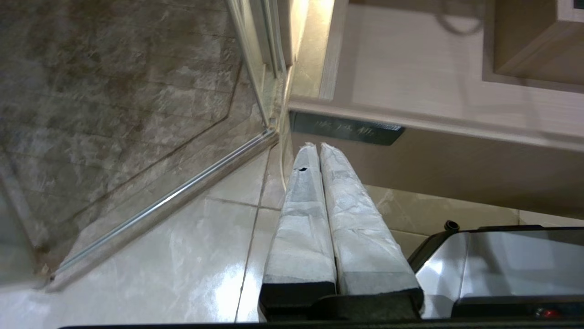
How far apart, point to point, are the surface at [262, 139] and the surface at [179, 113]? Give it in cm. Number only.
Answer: 21.6
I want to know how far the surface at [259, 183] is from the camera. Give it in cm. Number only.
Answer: 68.6
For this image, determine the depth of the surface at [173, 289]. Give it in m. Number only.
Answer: 0.618
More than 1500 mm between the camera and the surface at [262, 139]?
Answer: No.
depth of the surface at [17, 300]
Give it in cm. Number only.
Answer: 62.1
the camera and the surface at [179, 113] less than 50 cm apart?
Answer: No.
